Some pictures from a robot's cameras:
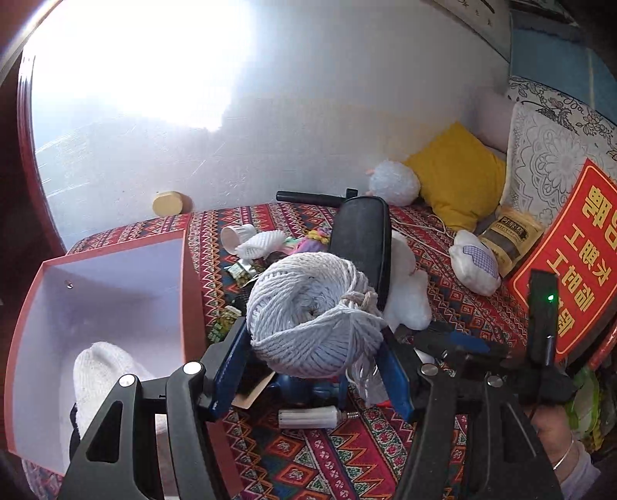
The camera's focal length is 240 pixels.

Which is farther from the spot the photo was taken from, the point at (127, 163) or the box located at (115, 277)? The point at (127, 163).
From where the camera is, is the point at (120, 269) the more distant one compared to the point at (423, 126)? Nope.
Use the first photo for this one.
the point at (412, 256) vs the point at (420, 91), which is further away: The point at (420, 91).
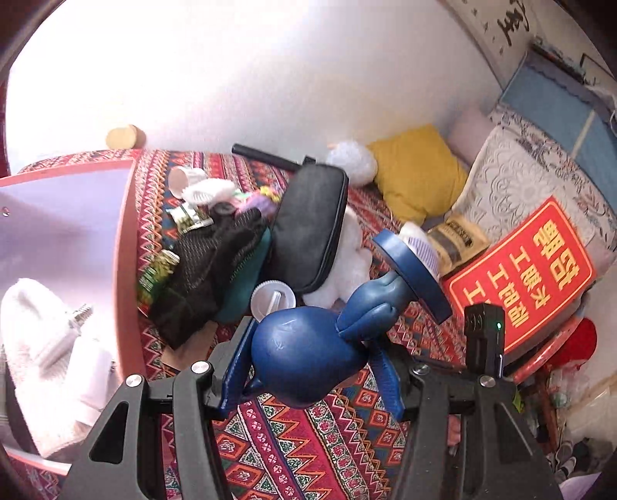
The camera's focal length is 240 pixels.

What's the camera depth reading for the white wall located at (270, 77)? About 48.4 centimetres.
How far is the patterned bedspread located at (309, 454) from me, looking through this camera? About 21.2 centimetres.
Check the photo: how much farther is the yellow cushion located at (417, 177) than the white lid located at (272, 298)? About 41.7 centimetres.
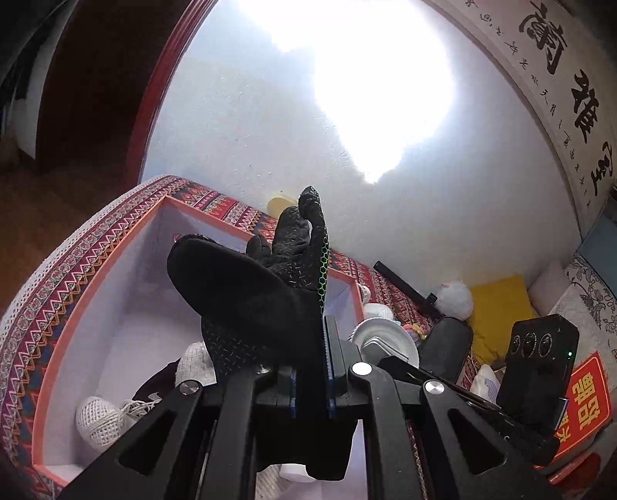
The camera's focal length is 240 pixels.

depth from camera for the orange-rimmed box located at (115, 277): About 17.5 centimetres.
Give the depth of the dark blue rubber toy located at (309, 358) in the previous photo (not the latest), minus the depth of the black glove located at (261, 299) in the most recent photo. -2.9 centimetres.
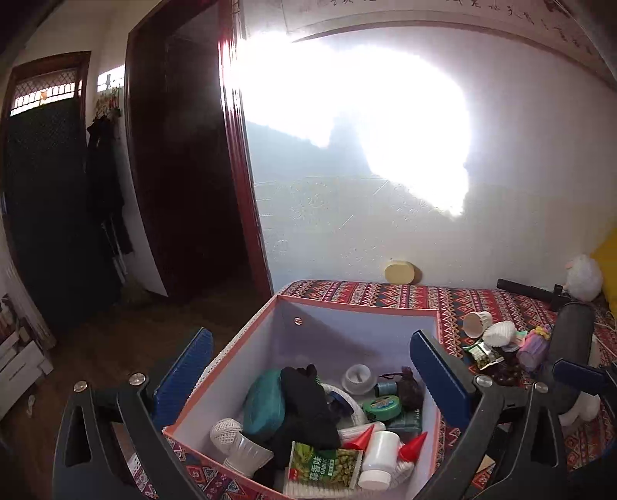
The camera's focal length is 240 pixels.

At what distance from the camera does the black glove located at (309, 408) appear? About 26.3 centimetres.
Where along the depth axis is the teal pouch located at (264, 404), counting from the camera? About 28.6 centimetres.
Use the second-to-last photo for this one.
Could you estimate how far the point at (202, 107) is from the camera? About 50.4 centimetres.
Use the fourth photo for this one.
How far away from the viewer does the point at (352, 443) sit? About 22.7 centimetres.
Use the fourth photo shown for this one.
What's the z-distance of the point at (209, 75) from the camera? About 66.7 centimetres.
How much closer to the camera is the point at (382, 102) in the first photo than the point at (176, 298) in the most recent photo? 78.4 centimetres.
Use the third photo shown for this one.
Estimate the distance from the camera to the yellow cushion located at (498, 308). About 72.8 centimetres.
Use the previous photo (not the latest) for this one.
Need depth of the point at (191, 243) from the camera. About 9.7 centimetres.
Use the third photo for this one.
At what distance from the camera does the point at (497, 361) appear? About 66.5 centimetres.
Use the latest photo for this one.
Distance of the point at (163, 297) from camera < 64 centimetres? Nope.
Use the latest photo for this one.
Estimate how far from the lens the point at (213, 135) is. About 78.0 centimetres.
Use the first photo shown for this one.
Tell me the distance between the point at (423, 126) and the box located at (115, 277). About 97.2 centimetres.
